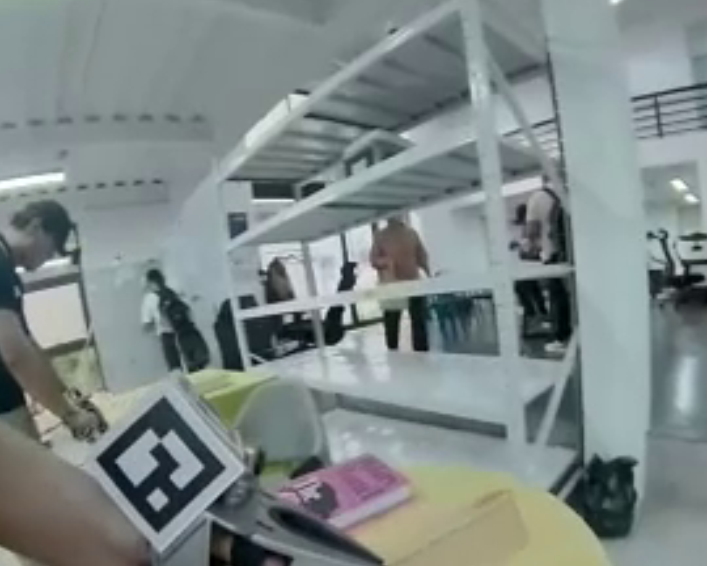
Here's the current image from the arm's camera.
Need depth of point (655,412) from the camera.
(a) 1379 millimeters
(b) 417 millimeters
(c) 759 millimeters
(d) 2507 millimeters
a
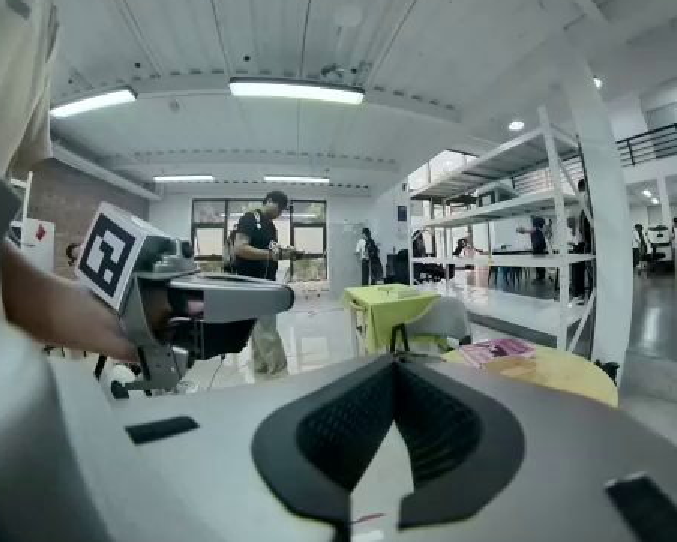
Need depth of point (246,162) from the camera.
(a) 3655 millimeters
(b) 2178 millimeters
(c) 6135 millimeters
a
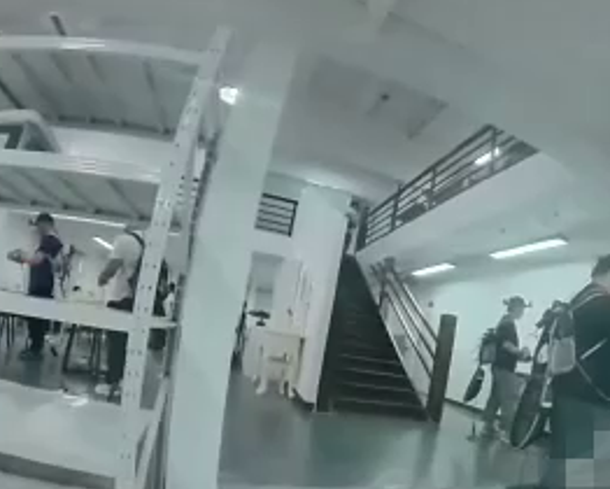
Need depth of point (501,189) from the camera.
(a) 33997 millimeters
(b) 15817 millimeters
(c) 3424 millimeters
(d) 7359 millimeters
c
